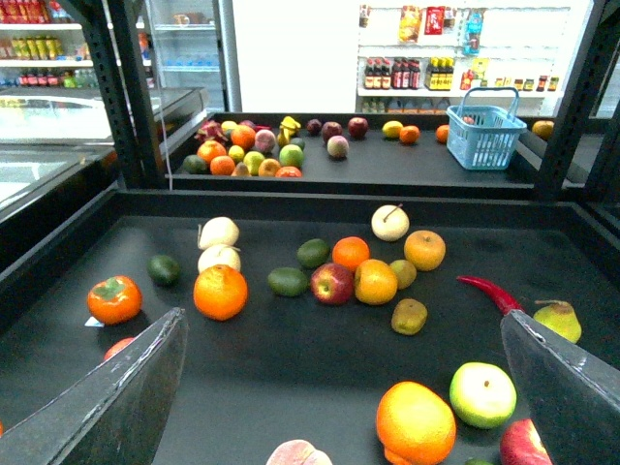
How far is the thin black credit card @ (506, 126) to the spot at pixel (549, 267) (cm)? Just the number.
No thin black credit card in view.
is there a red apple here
Yes.
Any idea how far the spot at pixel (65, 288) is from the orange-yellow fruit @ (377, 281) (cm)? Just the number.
63.4
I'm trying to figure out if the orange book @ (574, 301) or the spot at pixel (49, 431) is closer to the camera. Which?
Not in the image.
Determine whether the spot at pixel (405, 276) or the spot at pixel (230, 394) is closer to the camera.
spot at pixel (230, 394)
